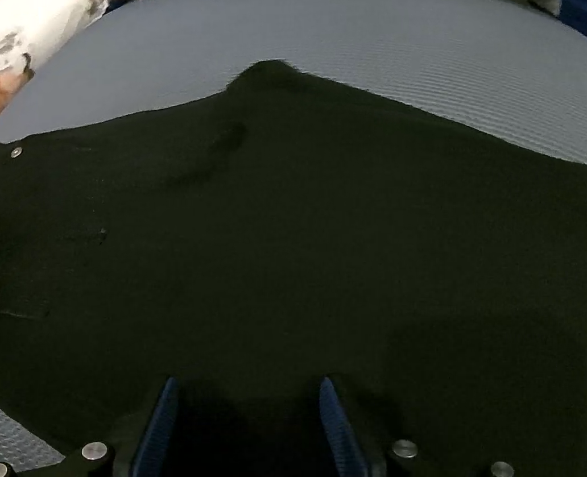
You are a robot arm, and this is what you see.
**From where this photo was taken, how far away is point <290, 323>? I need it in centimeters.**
12.8 centimetres

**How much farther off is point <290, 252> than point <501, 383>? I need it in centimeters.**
3.8 centimetres

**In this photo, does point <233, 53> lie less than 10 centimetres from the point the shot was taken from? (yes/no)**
no

